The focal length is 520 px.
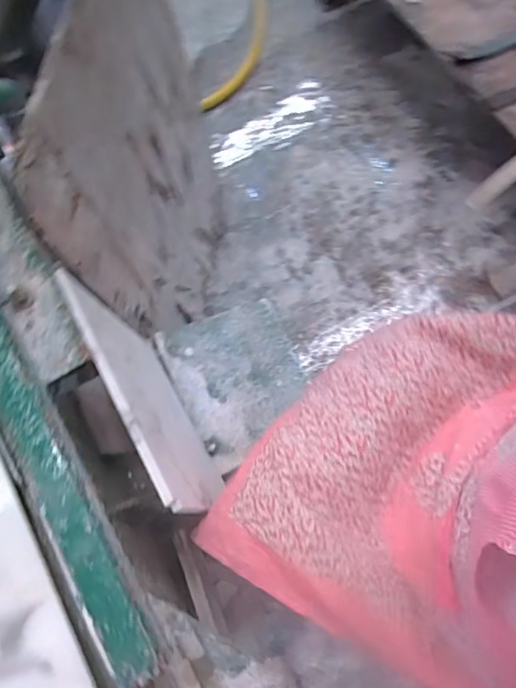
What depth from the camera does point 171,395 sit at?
82.7 cm

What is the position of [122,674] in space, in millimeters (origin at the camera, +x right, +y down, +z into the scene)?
(-105, 257, 399)

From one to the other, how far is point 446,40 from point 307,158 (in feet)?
1.37

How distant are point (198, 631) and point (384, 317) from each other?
0.92 meters

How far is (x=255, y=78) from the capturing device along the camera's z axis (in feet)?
4.92

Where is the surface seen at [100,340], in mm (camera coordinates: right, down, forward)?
(-180, -4, 590)

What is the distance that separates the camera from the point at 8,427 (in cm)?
46.0

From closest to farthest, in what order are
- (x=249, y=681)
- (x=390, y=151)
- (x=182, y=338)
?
1. (x=249, y=681)
2. (x=182, y=338)
3. (x=390, y=151)

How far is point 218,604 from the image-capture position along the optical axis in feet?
3.53

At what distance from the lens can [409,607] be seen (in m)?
0.46

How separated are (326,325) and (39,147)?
0.84 metres

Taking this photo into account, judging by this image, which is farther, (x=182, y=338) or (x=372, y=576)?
(x=182, y=338)

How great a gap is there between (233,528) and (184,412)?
313mm

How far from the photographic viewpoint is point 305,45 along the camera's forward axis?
150.7 cm

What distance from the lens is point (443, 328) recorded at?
0.58 meters

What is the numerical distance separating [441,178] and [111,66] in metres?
0.99

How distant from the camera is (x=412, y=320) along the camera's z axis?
23.46 inches

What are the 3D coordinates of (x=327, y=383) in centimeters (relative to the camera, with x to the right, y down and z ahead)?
(7.6, 4.4, 58.5)

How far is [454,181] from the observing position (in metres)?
1.43

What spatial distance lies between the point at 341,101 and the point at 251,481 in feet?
4.17

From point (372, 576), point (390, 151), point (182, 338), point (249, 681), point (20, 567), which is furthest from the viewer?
point (390, 151)

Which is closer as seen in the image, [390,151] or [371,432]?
[371,432]
